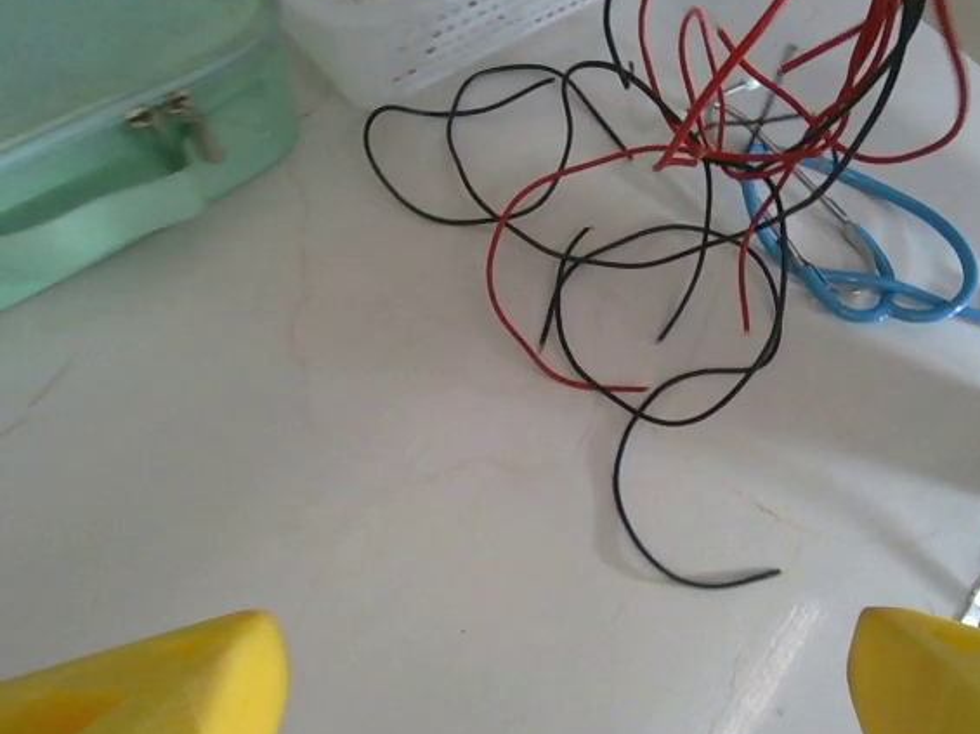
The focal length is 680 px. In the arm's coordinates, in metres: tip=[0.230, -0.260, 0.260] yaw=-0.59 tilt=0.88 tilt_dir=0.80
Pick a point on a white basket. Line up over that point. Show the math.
White basket: pixel (387, 37)
Where the gripper would land: (460, 677)
Gap right in the image ≈ -0.055 m
Gap up in the image ≈ 0.288 m
Image right, in the arm's axes = (cos(yaw), sin(yaw)) = (cos(-0.59), sin(-0.59)) = (0.831, -0.556)
Image up, in the arm's axes = (-sin(yaw), cos(yaw)) = (0.556, 0.831)
Move = gap right × image right + gap up × image up = -0.055 × (0.831, -0.556) + 0.288 × (0.556, 0.831) = (0.114, 0.270) m
New position = tip + move = (0.230, -0.260) + (0.114, 0.270) = (0.344, 0.010) m
Distance to move = √(0.114² + 0.270²) = 0.293 m
Lined up to begin with (within 0.02 m)? 0.293 ≥ 0.02, so no
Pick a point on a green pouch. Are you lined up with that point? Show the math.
Green pouch: pixel (148, 94)
Where the gripper would land: (460, 677)
Gap right in the image ≈ -0.151 m
Gap up in the image ≈ 0.230 m
Image right, in the arm's axes = (cos(yaw), sin(yaw)) = (cos(-0.59), sin(-0.59)) = (0.831, -0.556)
Image up, in the arm's axes = (-sin(yaw), cos(yaw)) = (0.556, 0.831)
Move = gap right × image right + gap up × image up = -0.151 × (0.831, -0.556) + 0.230 × (0.556, 0.831) = (0.002, 0.275) m
New position = tip + move = (0.230, -0.260) + (0.002, 0.275) = (0.232, 0.015) m
Distance to move = √(0.002² + 0.275²) = 0.275 m
Lined up (within 0.02 m)? 0.275 ≥ 0.02, so no
